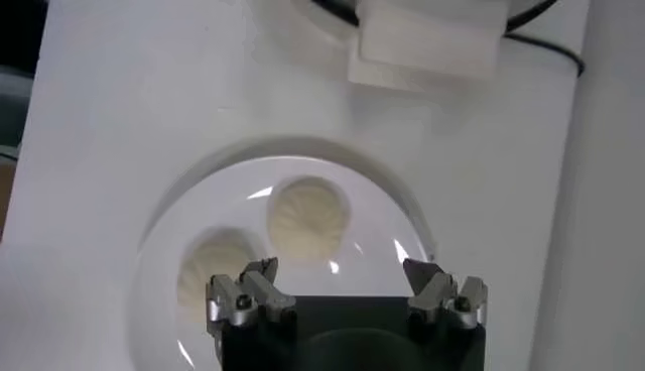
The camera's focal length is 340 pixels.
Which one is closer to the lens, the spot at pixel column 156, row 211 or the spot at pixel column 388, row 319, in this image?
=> The spot at pixel column 388, row 319.
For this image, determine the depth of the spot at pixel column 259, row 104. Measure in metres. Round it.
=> Around 0.36 m.
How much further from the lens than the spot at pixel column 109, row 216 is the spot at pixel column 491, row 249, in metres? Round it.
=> Around 0.06 m.
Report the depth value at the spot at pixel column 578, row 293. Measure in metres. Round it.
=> Around 0.38 m.
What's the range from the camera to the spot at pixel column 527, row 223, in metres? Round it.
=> Around 0.40 m.
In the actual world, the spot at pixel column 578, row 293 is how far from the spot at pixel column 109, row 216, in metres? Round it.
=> Around 0.52 m.
